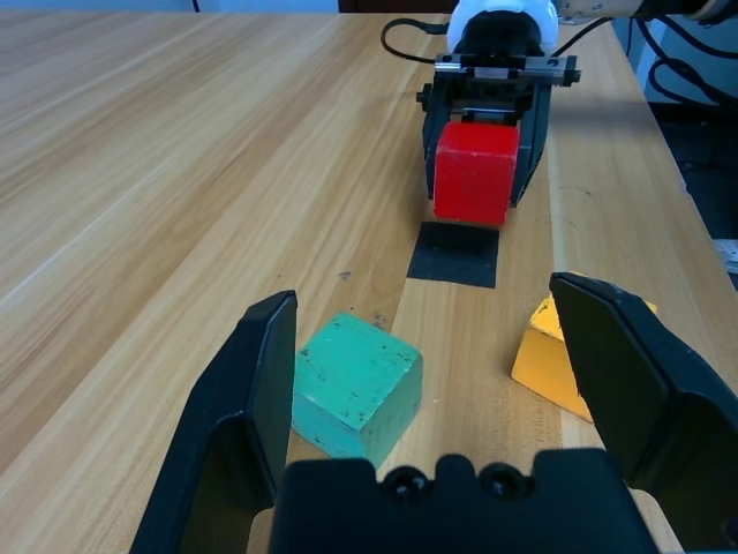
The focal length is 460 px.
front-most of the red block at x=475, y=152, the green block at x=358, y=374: the green block
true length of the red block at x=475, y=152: 5.3 centimetres
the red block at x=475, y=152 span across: 3.8 centimetres
